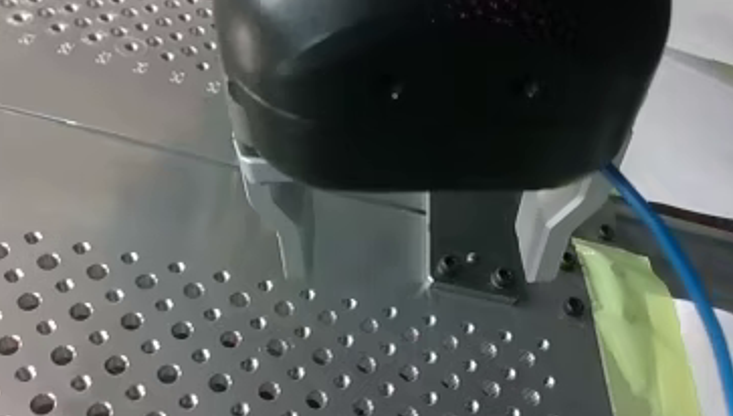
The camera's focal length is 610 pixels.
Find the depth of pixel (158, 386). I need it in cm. 23.8cm
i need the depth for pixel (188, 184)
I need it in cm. 30.5cm
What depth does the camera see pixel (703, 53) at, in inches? 22.0in
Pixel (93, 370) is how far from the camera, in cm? 23.5cm
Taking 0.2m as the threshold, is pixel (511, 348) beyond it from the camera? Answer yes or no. yes
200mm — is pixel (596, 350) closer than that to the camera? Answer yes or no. no
